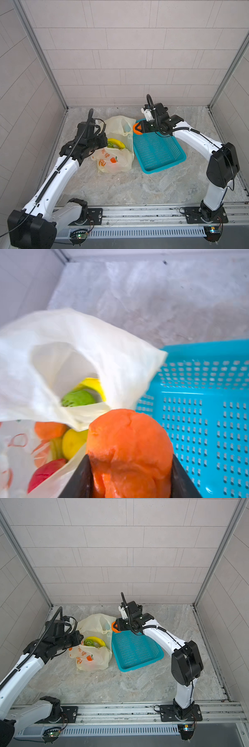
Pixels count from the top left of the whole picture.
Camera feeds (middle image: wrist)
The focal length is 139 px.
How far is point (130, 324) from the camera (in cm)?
35.5
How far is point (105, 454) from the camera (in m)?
0.076
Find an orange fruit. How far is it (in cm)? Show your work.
Location: (128, 432)
Opposite edges: (86, 453), (173, 453)
Size in the image = 173 - 86 = 87 px
True size ~ 5.2 cm
Distance = focal length * true size / size in the image = 139 * 5.2 / 87 = 8.3 cm
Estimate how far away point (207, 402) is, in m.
0.241
